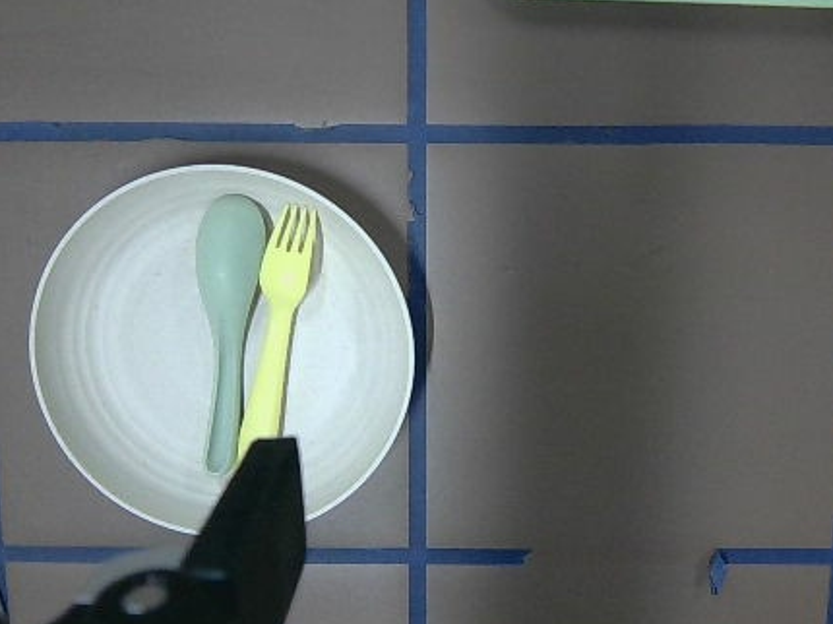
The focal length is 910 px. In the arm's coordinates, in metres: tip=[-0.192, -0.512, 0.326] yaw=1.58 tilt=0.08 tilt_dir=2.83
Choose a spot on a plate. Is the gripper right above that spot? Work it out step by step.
Plate: at (123, 342)
Going straight down, the gripper lands at: (526, 234)
Error right in the picture ≈ -0.219 m
Error up in the picture ≈ -0.055 m
Picture right, in the arm's axes = (cos(yaw), sin(yaw)) = (cos(1.58), sin(1.58)) = (-0.009, 1.000)
Picture up, in the arm's axes = (-sin(yaw), cos(yaw)) = (-1.000, -0.009)
Move = error right × picture right + error up × picture up = -0.219 × (-0.009, 1.000) + (-0.055) × (-1.000, -0.009) = (0.057, -0.219) m
Target = tip + move = (-0.192, -0.512) + (0.057, -0.219) = (-0.135, -0.731) m
Distance to move = √(0.057² + (-0.219)²) = 0.226 m
Lined up (within 0.02 m)? 0.226 ≥ 0.02, so no
